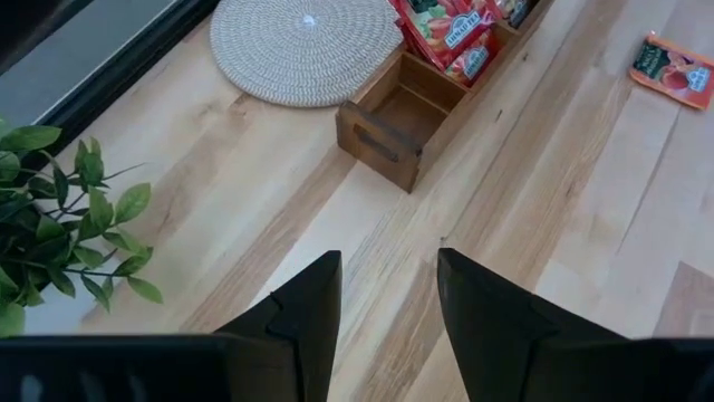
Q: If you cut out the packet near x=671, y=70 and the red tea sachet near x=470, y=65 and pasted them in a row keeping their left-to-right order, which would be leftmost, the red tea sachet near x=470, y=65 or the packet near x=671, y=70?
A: the red tea sachet
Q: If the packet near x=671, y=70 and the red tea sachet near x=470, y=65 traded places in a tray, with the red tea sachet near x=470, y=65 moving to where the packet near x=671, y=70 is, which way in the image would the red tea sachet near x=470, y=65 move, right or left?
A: right
